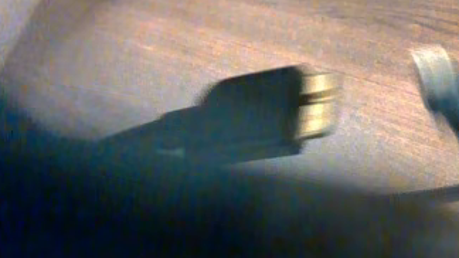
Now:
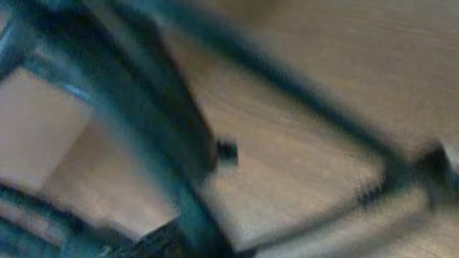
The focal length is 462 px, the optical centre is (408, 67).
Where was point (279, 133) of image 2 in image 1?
[240, 2]
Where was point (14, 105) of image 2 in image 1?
out of view
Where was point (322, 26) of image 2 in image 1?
out of view
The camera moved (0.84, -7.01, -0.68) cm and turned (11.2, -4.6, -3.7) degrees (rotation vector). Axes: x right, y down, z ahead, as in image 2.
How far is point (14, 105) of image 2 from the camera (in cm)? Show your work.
In image 1: out of view, so can't triangulate
Estimated depth ~ 80.2 cm
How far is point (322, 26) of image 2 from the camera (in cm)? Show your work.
In image 1: out of view, so can't triangulate
Estimated depth ~ 72.6 cm
